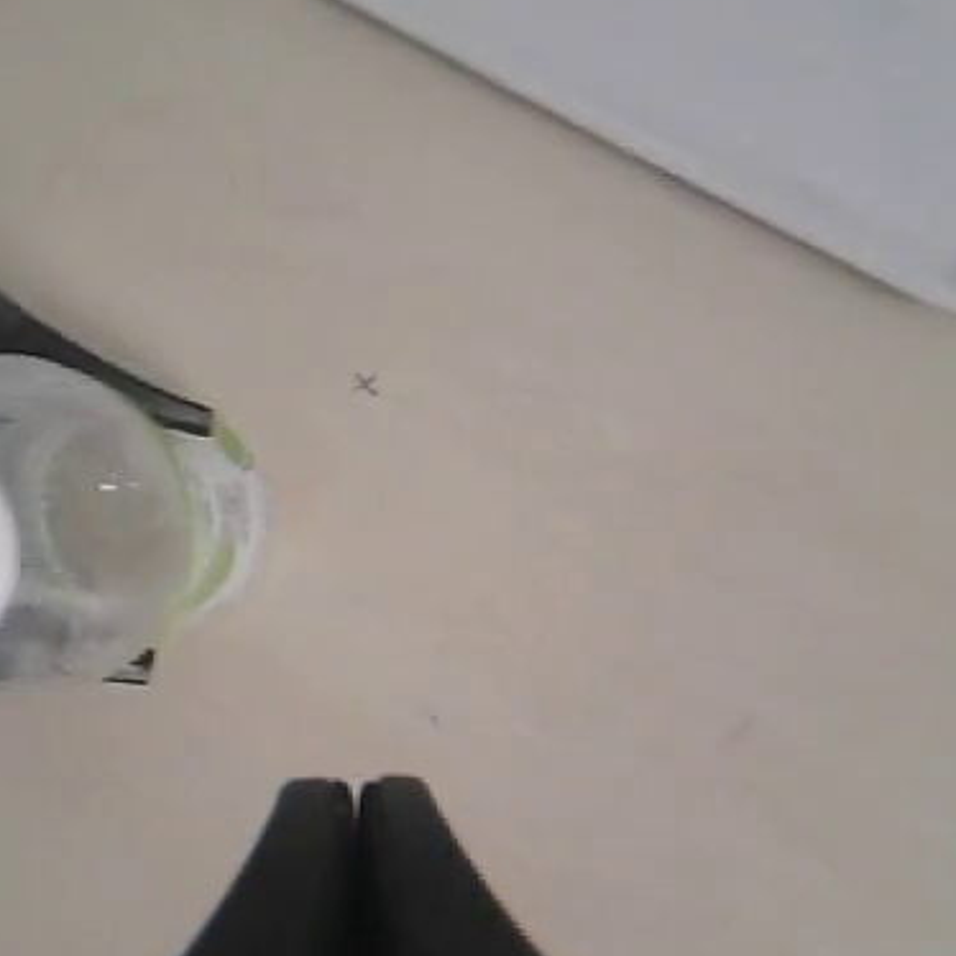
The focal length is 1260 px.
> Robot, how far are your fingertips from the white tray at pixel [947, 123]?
Approximately 34.1 cm.
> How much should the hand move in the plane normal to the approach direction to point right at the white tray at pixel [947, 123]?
Right: 17.8 cm / up: 5.3 cm.
